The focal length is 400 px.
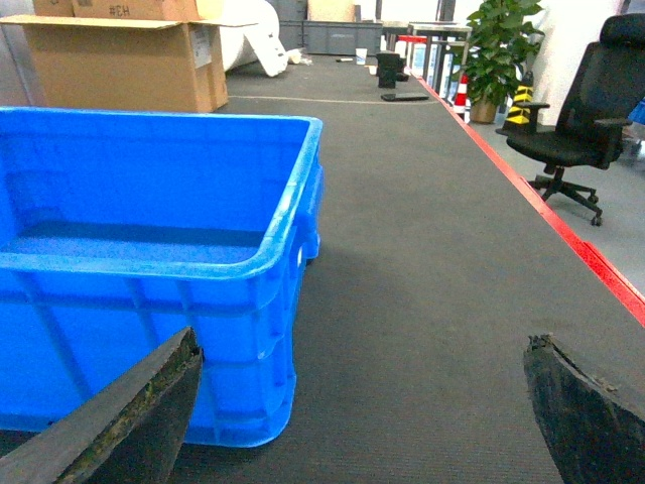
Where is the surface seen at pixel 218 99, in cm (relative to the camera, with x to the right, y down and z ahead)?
(-34.0, -45.6, 121.4)

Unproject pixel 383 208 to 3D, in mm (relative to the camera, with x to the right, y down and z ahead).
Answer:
(88, -71, 681)

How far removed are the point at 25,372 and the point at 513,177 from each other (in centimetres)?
81.7

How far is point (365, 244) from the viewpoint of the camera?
0.570 metres

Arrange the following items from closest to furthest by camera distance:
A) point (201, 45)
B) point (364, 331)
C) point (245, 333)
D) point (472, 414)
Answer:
point (245, 333)
point (472, 414)
point (364, 331)
point (201, 45)

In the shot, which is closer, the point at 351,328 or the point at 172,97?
the point at 351,328

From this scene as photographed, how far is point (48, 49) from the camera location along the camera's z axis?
3.413 feet

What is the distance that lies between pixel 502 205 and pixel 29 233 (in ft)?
2.379

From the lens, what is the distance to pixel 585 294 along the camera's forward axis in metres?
0.480

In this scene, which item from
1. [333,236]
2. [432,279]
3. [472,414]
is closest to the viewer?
[472,414]

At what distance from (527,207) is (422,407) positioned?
1.603ft

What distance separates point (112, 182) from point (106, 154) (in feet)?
0.123

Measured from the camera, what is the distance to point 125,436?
0.070 meters

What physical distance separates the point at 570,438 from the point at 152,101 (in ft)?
4.008

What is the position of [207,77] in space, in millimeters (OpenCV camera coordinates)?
(-347, -486, 1129)

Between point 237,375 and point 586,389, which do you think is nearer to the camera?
point 586,389

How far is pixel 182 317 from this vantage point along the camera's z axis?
233mm

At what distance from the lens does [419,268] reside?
20.50 inches

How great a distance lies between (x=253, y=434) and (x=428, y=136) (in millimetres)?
914

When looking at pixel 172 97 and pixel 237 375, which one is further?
pixel 172 97

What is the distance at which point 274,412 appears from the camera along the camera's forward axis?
0.301 meters

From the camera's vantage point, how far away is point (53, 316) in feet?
0.777

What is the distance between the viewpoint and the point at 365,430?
320 millimetres
